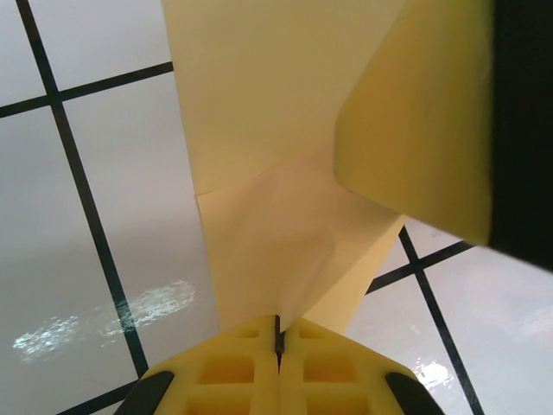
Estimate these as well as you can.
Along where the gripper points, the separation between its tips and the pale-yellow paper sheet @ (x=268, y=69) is 72 mm.
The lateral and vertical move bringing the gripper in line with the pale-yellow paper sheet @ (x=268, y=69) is 4 mm left and 62 mm up.
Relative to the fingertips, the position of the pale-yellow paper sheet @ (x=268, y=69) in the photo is higher.
